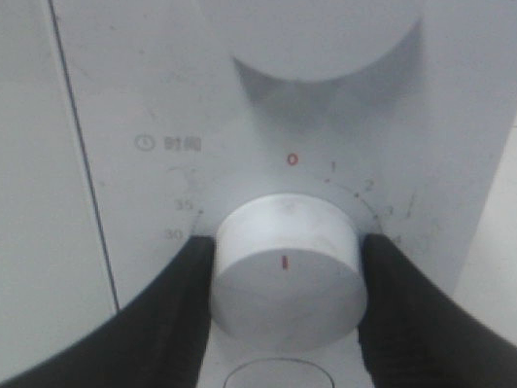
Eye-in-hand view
[INFO] TCP vertical move in camera frame for the round button: down
